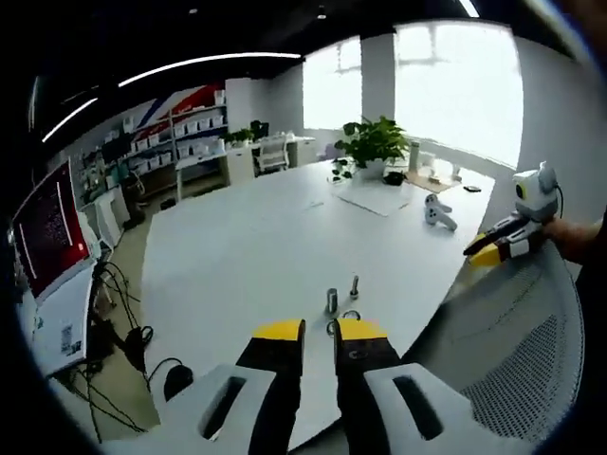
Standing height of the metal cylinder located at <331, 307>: 6.7 centimeters
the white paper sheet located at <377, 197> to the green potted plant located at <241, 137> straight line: 291.7 centimeters
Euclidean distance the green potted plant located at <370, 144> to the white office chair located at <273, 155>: 230.4 centimeters
